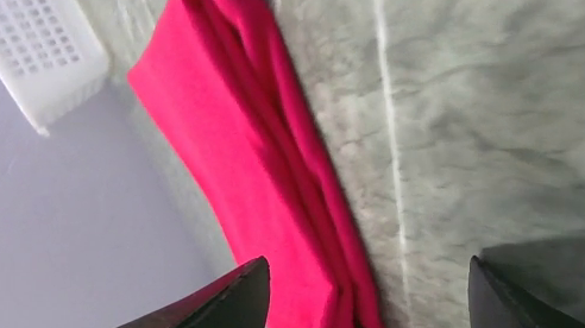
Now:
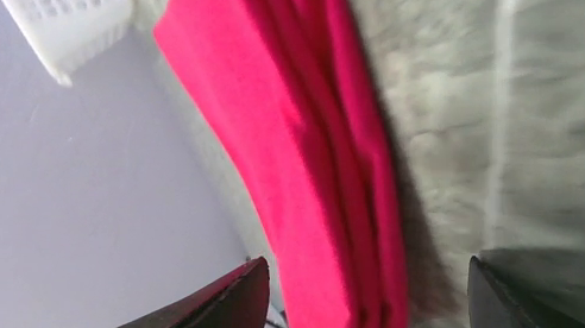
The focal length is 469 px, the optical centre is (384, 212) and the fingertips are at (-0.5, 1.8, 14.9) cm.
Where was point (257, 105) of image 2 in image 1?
[223, 137]
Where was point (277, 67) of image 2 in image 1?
[239, 104]
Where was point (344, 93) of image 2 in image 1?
[289, 120]
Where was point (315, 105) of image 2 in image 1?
[270, 131]
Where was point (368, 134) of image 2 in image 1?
[312, 150]
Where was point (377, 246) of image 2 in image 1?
[338, 239]
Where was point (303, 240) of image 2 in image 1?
[274, 247]
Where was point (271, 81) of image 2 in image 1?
[235, 116]
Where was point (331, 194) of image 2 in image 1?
[295, 200]
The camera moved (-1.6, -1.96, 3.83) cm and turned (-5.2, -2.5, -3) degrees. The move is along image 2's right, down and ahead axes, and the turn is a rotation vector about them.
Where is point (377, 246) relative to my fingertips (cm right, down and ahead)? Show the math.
Same point in image 1: (338, 239)
Lens distortion: small
With the camera's turn undone = (338, 239) rotated by (5.2, 2.5, 3) degrees = (358, 194)
Shift in y = 194 - 246 = -52 px
Pixels from centre = 194 - 212 = -18 px
Depth = (focal length * move down - pixels from centre * move ahead) / shift = (469 * (-1.96) - (-18) * 3.83) / (-52) = (-919.24 - (-68.94)) / (-52) = -850.3 / (-52) = 16.4 cm
Right of the camera = (x - centre x) * depth / focal length = (377 - 384) * 16.4 / 469 = -0.2 cm
Down from the camera = (y - centre y) * depth / focal length = (246 - 212) * 16.4 / 469 = 1.2 cm
Offset = (right, down, depth) - fingertips = (-0.2, 1.2, 16.4) - (-0.5, 1.8, 14.9) = (0.3, -0.6, 1.5) cm
If I closed now, would that point be between the fingertips? maybe
